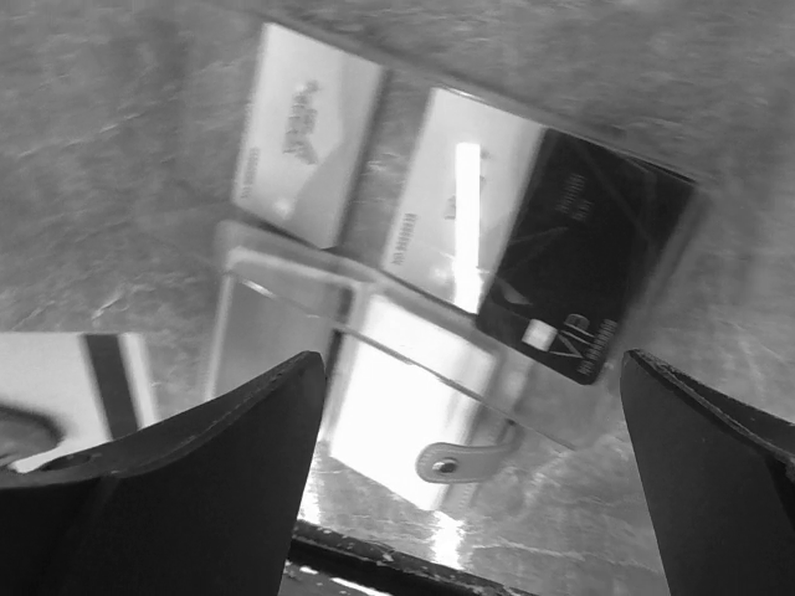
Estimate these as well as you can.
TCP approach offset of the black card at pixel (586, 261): 5.8cm.
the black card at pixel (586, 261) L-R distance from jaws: 4.2cm right.
